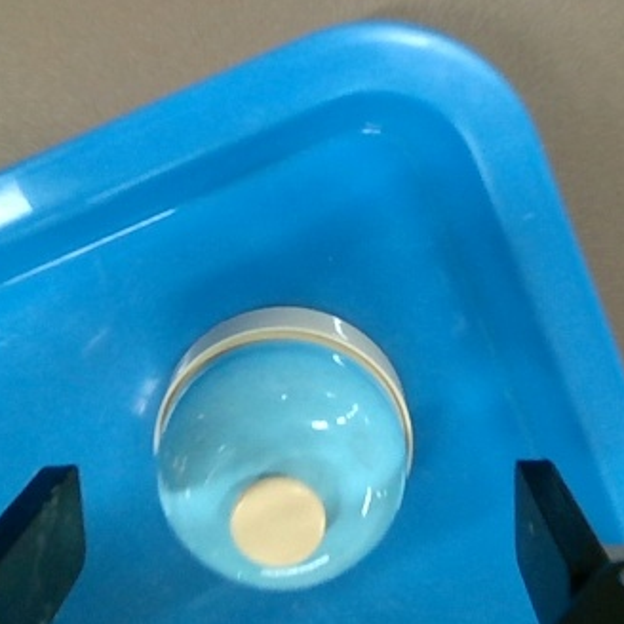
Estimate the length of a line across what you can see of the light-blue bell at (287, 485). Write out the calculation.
Real size ≈ 6.4 cm
Opposite edges: (267, 310), (300, 587)
Apparent size = sqrt((300 - 267)^2 + (587 - 310)^2) = 279 px
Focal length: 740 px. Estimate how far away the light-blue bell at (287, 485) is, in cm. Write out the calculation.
Depth = focal length * real size / apparent size = 740 * 6.4 / 279 = 17.0 cm
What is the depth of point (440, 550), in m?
0.205
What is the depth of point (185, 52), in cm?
17.8
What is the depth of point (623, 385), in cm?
16.5
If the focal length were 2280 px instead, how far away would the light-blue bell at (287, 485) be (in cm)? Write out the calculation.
Depth = focal length * real size / apparent size = 2280 * 6.4 / 279 = 52.3 cm
